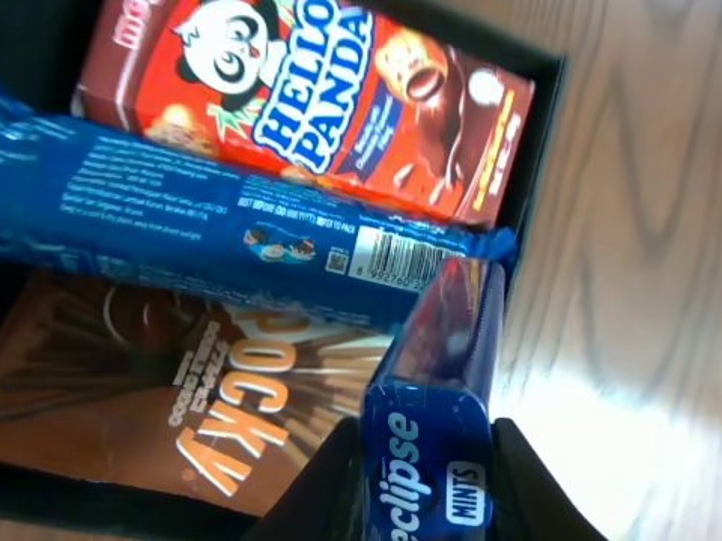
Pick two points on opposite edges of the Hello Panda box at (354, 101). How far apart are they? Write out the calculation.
True size ≈ 14.2 cm
Opposite edges: (97, 27), (516, 148)
Size in pixels = √((516 − 97)² + (148 − 27)²) = 436 px
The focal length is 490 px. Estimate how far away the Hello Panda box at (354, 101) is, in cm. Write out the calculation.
Depth = focal length × true size / size in pixels = 490 × 14.2 / 436 = 16.0 cm
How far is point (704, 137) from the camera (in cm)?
30.1
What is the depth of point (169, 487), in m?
0.15
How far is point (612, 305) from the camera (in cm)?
27.5
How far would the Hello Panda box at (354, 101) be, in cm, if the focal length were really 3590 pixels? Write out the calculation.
Depth = focal length × true size / size in pixels = 3590 × 14.2 / 436 = 116.9 cm
